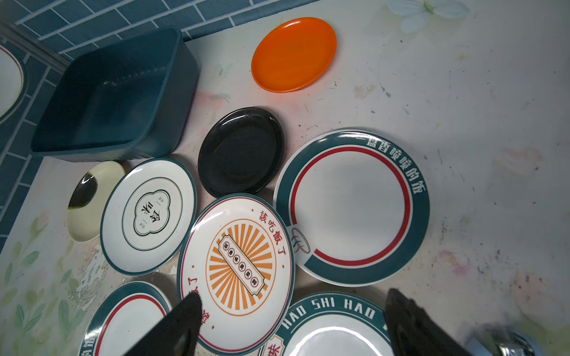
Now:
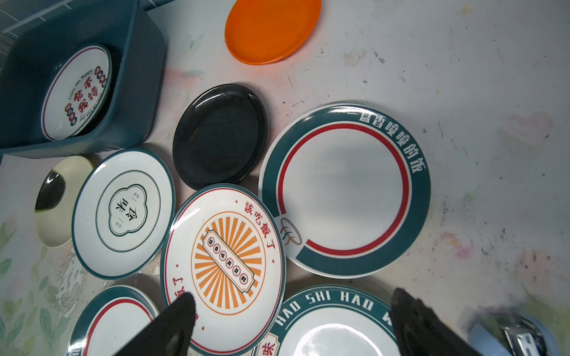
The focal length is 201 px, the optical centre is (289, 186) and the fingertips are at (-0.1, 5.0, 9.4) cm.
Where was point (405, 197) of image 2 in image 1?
[406, 216]
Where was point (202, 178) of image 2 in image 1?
[222, 187]
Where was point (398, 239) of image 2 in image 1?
[399, 253]
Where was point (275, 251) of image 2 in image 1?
[286, 257]
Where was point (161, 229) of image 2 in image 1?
[181, 232]
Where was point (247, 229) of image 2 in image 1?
[260, 236]
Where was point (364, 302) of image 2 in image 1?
[366, 310]
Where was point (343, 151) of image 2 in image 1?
[351, 171]
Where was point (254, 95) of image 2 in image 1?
[274, 118]
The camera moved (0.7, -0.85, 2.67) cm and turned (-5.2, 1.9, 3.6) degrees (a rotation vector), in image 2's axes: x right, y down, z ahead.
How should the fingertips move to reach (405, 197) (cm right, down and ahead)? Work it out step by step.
Match in image 1: (406, 216)
Lens distortion: small
Corrected for the turn = (406, 216) rotated by (5.2, -1.9, -3.6) degrees = (397, 190)
Shift in x = 397 - 405 = -8 px, too small to triangulate
Estimated depth: about 20.6 cm
Right of the camera = (x - centre x) * depth / focal length = (405 - 289) * 20.6 / 201 = 11.9 cm
Down from the camera = (y - centre y) * depth / focal length = (197 - 186) * 20.6 / 201 = 1.1 cm
Offset = (right, down, depth) - fingertips = (11.9, 1.1, 20.6) - (-0.1, 5.0, 9.4) = (12.0, -3.9, 11.2) cm
If I closed now, would that point be between the fingertips? no
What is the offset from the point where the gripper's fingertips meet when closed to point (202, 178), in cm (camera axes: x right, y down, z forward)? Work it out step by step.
Match in image 1: (222, 187)
Lens distortion: small
Corrected for the turn = (222, 187) rotated by (5.2, -1.9, -3.6) degrees = (214, 173)
Shift in x = 214 - 202 = 12 px
Pixels from centre = 214 - 289 = -75 px
Depth = (focal length * move right - pixels from centre * move ahead) / shift = (201 * 0.7 - (-75) * 2.67) / 12 = (140.7 - (-200.25)) / 12 = 340.95 / 12 = 28.4 cm
Right of the camera: about -12.4 cm
Down from the camera: about -1.0 cm
Offset = (right, down, depth) - fingertips = (-12.4, -1.0, 28.4) - (-0.1, 5.0, 9.4) = (-12.3, -6.0, 19.0) cm
If I closed now, would that point be between the fingertips? no
